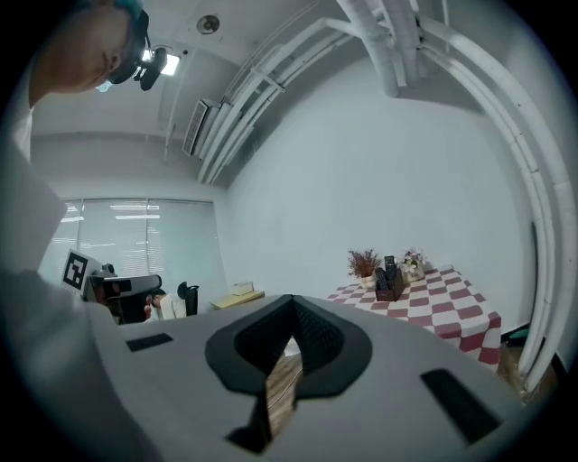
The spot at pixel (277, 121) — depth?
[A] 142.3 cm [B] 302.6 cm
[A] 142.3 cm
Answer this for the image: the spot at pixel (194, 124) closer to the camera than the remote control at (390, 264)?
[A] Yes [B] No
[B] No
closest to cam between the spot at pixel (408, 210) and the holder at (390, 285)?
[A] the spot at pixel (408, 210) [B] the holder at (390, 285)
[B] the holder at (390, 285)
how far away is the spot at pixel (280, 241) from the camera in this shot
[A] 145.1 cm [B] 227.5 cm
[A] 145.1 cm
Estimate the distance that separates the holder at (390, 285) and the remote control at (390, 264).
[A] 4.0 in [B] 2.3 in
[A] 4.0 in
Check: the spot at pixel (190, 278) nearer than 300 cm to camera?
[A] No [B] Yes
[B] Yes
